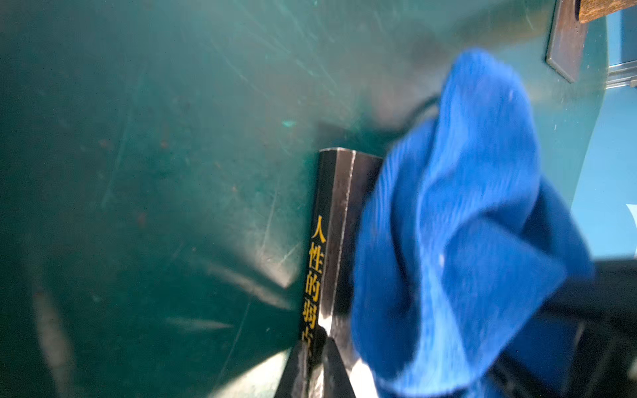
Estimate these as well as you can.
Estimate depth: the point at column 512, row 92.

roughly 3.3 inches

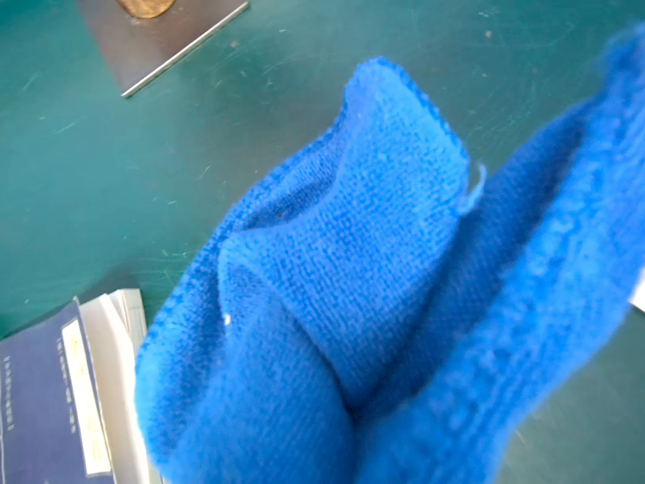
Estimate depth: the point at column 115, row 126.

roughly 10.4 inches

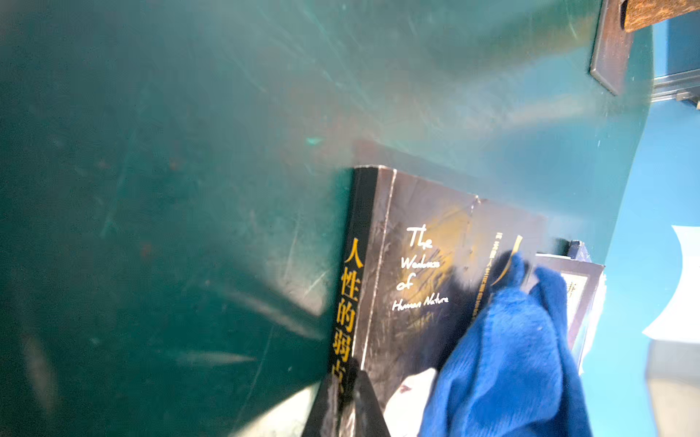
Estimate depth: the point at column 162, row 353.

roughly 2.6 inches

